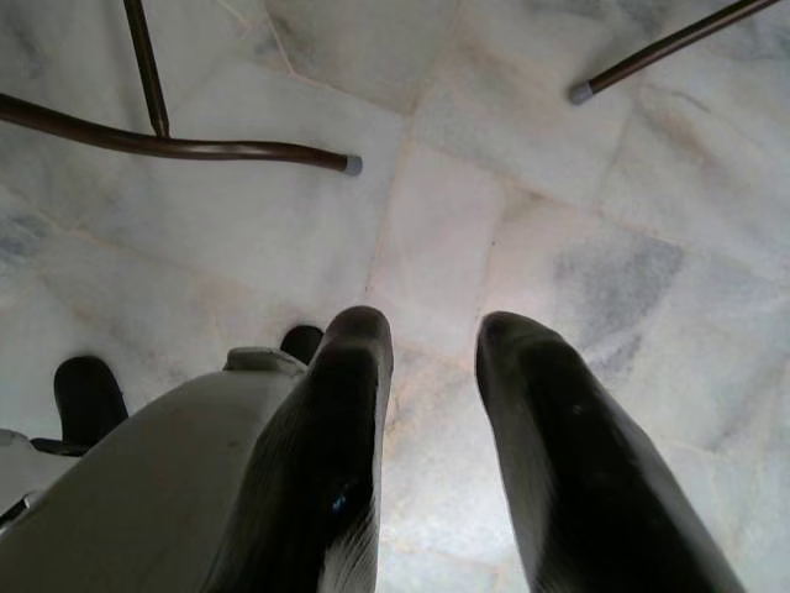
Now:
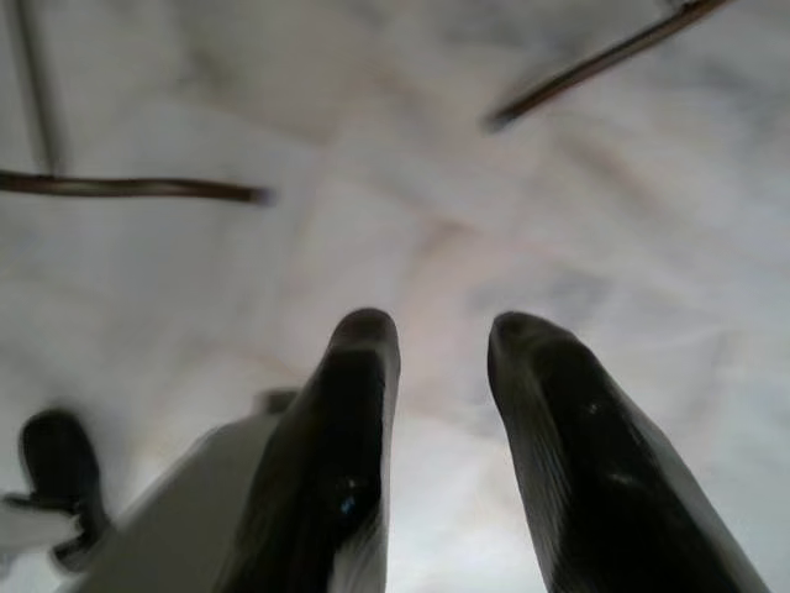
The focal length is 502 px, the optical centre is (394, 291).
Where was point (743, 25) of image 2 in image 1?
out of view
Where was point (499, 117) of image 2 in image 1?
[581, 89]
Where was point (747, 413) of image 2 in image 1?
out of view
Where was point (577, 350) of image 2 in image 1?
on the gripper
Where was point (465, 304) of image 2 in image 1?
[552, 271]
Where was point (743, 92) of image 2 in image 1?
out of view
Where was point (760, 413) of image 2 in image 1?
out of view
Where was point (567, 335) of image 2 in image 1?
on the gripper
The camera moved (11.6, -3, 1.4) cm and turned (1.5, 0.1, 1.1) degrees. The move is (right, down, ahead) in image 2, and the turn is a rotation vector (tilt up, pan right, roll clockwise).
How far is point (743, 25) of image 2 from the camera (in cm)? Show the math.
Match in image 1: out of view, so can't triangulate
Estimated depth ~ 76.8 cm
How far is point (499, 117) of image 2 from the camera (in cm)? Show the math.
Match in image 1: (581, 89)
Lens distortion: small
Without the rotation = (581, 89) rotated by (-1.5, -0.1, -1.1) degrees = (574, 101)
Disparity in x = 574 - 499 = 75 px
Pixels from centre = 574 - 394 = 180 px
Depth = (focal length * move right - pixels from centre * move ahead) / disparity = (502 * 11.6 - 180 * 1.4) / 75 = (5823.2 - 252) / 75 = 5571.2 / 75 = 74.3 cm
